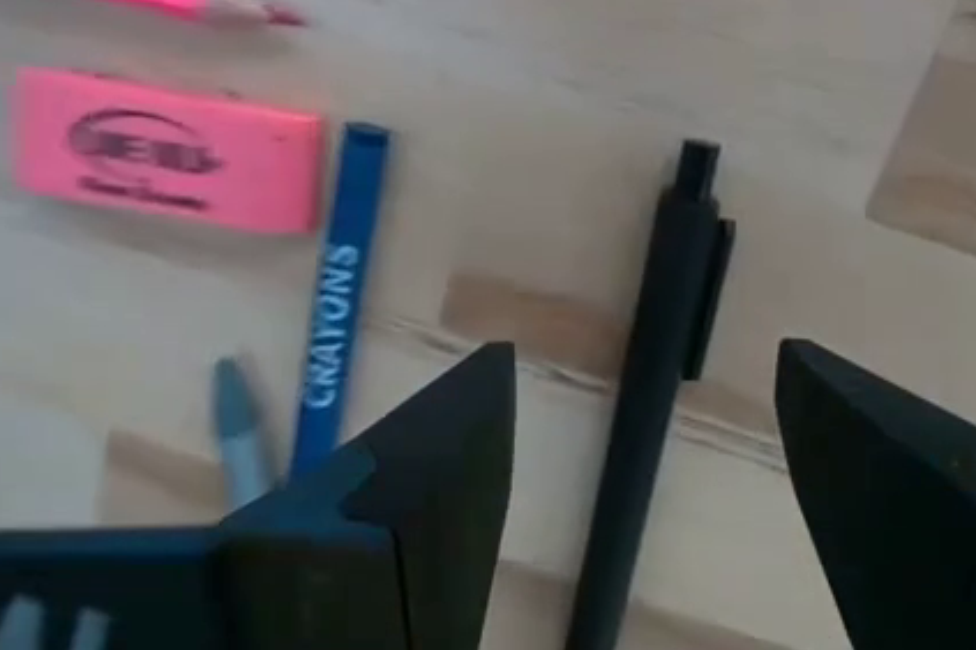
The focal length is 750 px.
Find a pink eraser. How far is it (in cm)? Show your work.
Pixel: (167, 139)
Edges: (11, 125), (323, 178)
Size in the image = √((323 - 11)² + (178 - 125)²) = 316 px
Physical size ≈ 5.6 cm
Distance = focal length × physical size / size in the image = 750 × 5.6 / 316 = 13.3 cm
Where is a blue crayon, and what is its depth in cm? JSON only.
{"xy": [335, 298], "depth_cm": 12.9}
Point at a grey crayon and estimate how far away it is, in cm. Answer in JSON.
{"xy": [236, 425], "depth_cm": 14.0}
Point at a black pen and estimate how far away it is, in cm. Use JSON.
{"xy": [651, 369], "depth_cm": 12.9}
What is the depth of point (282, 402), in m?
0.140
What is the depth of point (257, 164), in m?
0.125
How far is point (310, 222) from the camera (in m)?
0.129
